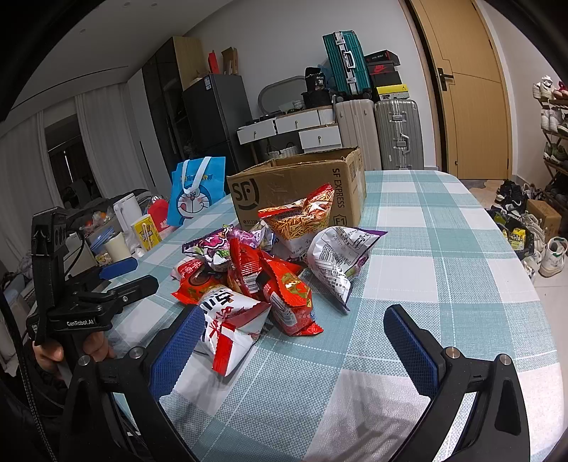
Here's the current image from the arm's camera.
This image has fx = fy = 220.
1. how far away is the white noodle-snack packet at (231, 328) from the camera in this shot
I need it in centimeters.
17.7 centimeters.
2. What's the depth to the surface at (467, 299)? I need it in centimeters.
17.0 centimeters.
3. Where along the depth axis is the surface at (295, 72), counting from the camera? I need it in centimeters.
191.5 centimeters.
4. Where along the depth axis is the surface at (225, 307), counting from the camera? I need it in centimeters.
17.2 centimeters.
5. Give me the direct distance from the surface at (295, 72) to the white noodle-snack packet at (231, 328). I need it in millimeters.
2689 millimeters.
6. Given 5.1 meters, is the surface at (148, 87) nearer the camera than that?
Yes.
